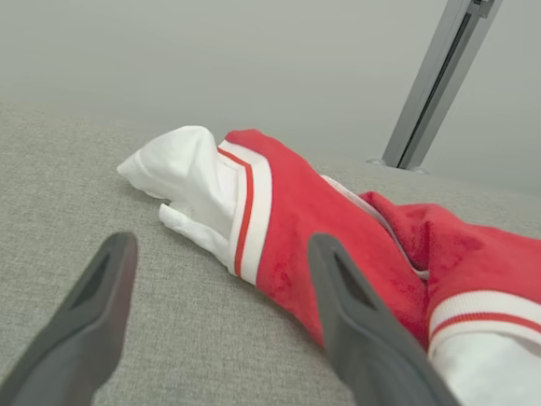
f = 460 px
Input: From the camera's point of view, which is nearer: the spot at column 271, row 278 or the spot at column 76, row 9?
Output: the spot at column 271, row 278
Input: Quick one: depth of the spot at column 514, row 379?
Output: roughly 6 inches
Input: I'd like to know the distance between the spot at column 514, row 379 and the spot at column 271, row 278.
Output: roughly 4 inches
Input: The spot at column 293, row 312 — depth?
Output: roughly 8 inches
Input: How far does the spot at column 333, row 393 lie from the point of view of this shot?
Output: roughly 8 inches
